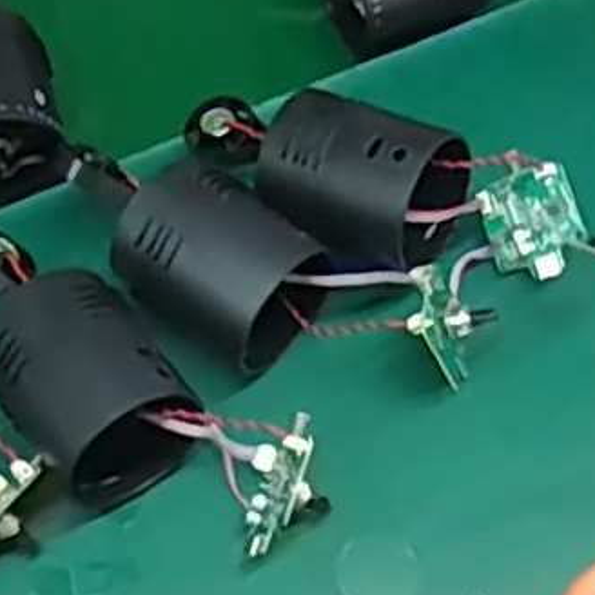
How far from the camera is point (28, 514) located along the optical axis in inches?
15.50

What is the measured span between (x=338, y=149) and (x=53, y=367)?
131 mm

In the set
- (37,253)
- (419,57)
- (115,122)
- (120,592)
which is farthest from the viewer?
(115,122)

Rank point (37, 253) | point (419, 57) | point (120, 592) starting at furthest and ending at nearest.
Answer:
point (419, 57)
point (37, 253)
point (120, 592)

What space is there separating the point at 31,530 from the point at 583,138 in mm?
301

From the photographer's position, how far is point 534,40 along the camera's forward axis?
0.545 meters

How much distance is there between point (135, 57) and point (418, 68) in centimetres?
57.3

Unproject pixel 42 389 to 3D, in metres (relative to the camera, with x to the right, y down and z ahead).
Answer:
(-0.085, 0.031, 0.372)

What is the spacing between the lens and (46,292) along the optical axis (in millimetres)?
388

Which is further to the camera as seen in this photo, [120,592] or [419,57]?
[419,57]

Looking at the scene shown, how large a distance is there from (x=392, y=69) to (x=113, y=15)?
57.3cm

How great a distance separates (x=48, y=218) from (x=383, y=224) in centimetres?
13.1

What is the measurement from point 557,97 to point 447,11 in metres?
0.066

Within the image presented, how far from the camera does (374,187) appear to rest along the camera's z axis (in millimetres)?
409

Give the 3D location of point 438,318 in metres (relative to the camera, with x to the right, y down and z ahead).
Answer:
(0.051, 0.008, 0.410)

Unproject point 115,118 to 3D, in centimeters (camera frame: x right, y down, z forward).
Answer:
(-17.0, -16.6, 107.4)

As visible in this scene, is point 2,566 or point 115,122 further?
point 115,122

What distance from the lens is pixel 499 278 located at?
1.495ft

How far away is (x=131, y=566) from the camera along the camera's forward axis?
388 mm

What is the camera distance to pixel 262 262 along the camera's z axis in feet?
1.323

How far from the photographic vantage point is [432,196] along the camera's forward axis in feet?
1.463

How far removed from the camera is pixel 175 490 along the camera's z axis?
0.402 m

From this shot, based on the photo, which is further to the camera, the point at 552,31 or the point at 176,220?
the point at 552,31
